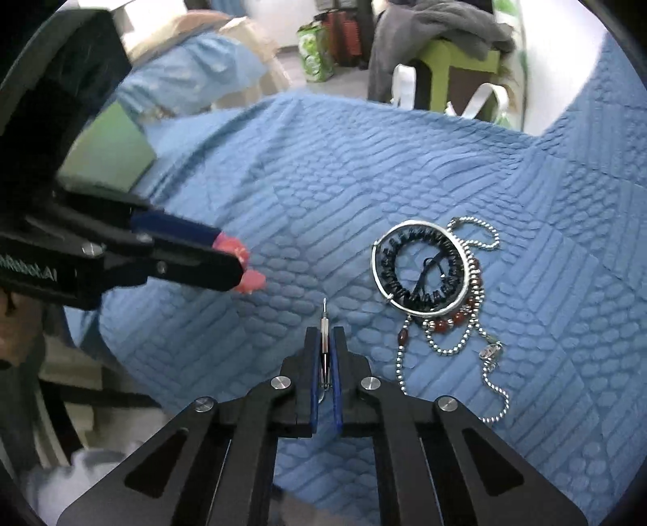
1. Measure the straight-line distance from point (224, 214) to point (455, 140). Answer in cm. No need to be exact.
Point (455, 140) lies at a distance from point (224, 214) of about 23 cm.
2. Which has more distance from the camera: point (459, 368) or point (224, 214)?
Of point (224, 214) and point (459, 368), the one with the larger depth is point (224, 214).
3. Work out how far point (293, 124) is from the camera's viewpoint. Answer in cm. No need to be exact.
Looking through the camera, point (293, 124) is about 23 cm away.
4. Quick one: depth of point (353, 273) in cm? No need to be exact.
In this image, the depth of point (353, 273) is roughly 15 cm.
